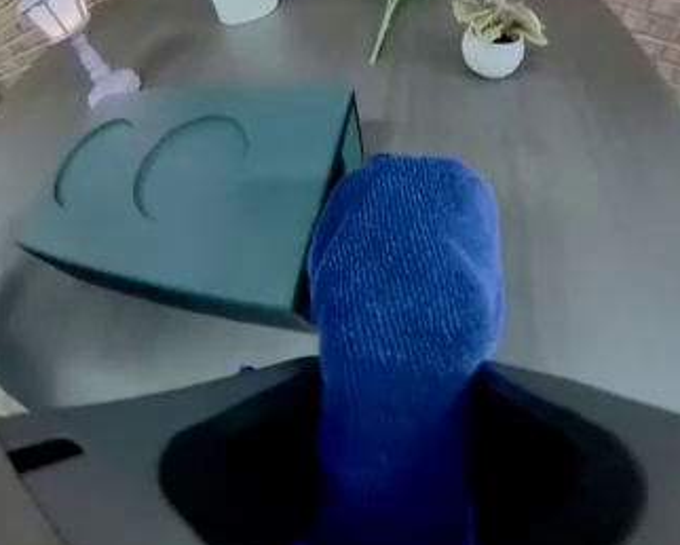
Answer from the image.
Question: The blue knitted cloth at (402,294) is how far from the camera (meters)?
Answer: 0.08 meters

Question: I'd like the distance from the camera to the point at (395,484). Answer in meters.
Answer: 0.08 meters

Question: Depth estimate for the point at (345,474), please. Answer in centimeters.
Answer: 8 centimeters

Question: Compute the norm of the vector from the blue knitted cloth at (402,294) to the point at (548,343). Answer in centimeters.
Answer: 15 centimeters

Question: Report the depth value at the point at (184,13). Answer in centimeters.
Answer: 42 centimeters

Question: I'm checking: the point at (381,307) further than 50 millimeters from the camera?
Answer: yes

